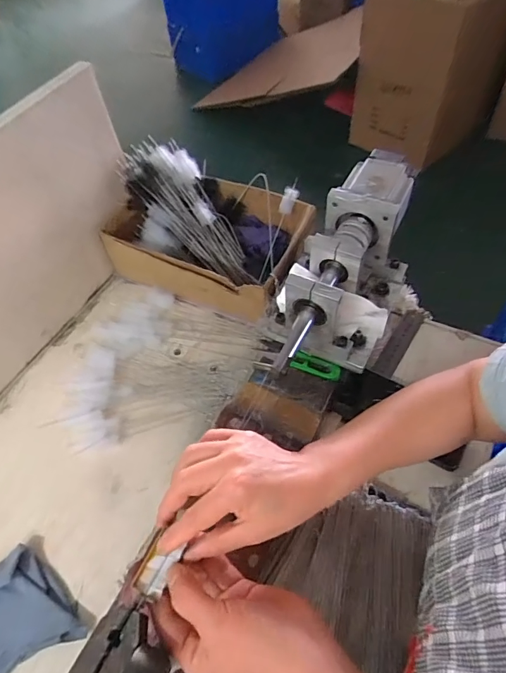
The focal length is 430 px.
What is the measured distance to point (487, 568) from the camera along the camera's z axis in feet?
0.855

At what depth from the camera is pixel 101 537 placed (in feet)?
1.600

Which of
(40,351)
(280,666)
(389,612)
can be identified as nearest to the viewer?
(280,666)

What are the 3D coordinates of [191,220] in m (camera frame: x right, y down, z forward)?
(-0.095, -0.180, 0.669)

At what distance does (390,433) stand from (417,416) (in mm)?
33

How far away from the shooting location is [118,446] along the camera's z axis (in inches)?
21.42

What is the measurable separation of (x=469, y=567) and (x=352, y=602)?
19.2 cm

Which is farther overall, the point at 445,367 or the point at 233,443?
the point at 445,367

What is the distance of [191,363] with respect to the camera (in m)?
0.616

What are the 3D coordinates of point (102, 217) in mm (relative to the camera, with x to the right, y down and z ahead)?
(-229, -181, 662)

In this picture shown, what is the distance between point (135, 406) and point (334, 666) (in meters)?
0.381

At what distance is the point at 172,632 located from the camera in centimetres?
30.8

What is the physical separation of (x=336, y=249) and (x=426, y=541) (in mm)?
330

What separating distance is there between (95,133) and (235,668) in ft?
2.003

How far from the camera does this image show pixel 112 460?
53.4 cm

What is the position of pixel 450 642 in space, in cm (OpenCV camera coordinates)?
(12.3, 19.1, 26.3)

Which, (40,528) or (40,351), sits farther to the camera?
(40,351)

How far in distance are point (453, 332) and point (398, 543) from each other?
0.998 feet

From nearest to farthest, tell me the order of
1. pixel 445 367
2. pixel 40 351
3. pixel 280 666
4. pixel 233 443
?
1. pixel 280 666
2. pixel 233 443
3. pixel 445 367
4. pixel 40 351

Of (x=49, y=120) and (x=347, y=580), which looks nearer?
(x=347, y=580)

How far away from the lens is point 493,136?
2060mm

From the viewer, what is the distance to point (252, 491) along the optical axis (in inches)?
12.21

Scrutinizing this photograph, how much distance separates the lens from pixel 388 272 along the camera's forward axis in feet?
1.874
